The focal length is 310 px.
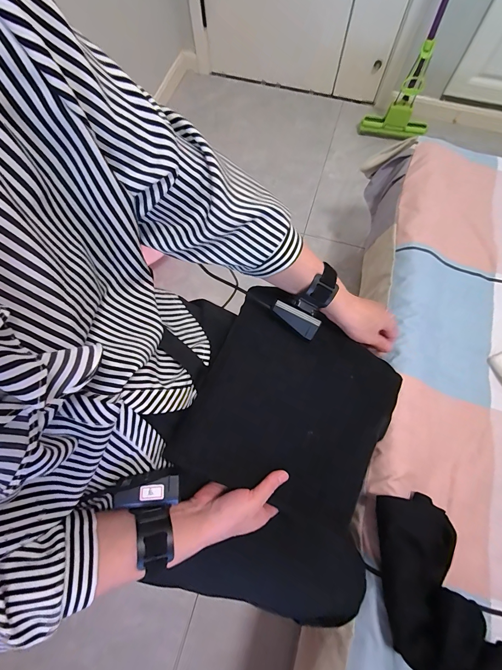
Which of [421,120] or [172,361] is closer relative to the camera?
[172,361]

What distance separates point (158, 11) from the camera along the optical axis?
1.37m

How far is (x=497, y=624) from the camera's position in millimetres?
484

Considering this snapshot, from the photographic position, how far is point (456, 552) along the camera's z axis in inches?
19.57

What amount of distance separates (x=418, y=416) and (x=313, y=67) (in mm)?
1594

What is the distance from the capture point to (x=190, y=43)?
1436 millimetres

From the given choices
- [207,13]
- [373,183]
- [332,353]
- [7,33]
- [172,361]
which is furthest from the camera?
[207,13]

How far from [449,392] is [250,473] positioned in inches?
17.81

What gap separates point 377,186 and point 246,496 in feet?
2.96

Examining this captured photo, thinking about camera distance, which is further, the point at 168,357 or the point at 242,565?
the point at 242,565

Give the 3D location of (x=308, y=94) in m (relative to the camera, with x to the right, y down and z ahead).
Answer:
(0.272, -1.145, 1.455)

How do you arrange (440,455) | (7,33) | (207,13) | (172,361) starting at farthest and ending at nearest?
1. (207,13)
2. (440,455)
3. (172,361)
4. (7,33)

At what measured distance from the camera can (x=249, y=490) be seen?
0.36 meters

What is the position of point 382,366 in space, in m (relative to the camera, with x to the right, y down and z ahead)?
(0.183, 0.044, 0.428)

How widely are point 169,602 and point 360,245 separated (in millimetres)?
1286

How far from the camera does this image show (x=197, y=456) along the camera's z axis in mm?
376

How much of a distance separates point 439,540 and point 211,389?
42.0cm

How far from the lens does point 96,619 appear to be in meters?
0.76

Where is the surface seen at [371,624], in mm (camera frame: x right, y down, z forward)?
(180, 431, 456)

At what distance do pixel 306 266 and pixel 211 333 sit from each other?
0.16 meters

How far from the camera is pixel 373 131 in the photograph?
53.16 inches

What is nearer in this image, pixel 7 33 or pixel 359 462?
pixel 7 33

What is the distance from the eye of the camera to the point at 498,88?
126.1 centimetres
